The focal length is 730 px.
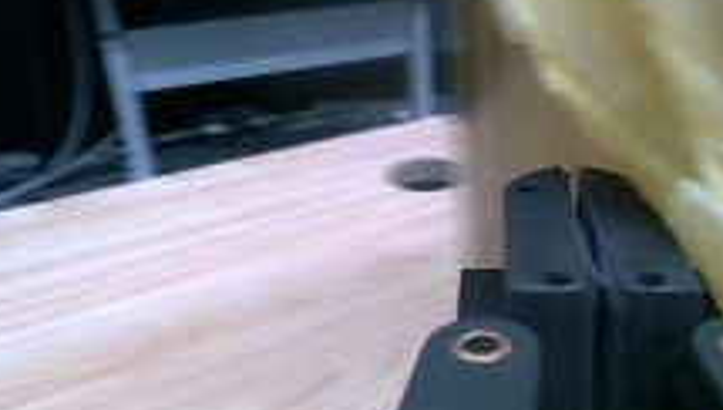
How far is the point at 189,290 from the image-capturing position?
0.386m

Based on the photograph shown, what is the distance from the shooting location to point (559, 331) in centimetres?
7.7

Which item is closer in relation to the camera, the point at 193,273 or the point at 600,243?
the point at 600,243

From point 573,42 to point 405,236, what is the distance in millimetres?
305

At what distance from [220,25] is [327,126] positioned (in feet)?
1.412

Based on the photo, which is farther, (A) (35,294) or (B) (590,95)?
(A) (35,294)

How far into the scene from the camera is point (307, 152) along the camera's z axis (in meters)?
0.519

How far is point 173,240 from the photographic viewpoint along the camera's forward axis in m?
0.430

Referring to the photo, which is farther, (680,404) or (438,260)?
(438,260)

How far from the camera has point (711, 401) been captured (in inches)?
2.46

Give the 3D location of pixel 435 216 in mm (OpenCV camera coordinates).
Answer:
(45, 7, 429)

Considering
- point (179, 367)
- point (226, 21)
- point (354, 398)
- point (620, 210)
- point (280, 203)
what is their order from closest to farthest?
point (620, 210) → point (354, 398) → point (179, 367) → point (280, 203) → point (226, 21)

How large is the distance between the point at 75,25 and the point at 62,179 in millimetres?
372

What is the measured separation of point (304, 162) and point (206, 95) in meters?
1.676

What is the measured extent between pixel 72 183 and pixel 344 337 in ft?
5.535

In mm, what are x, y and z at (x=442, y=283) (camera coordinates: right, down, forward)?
(42, 40, 369)

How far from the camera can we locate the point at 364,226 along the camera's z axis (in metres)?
0.426

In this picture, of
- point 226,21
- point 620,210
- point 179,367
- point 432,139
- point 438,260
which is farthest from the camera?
point 226,21

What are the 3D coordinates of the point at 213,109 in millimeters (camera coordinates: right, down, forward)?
(-401, -270, 2146)

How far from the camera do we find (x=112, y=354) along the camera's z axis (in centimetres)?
34.8

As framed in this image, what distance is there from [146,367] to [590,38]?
27.6 centimetres

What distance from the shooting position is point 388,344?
1.101 feet

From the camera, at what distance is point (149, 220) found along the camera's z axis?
1.483ft
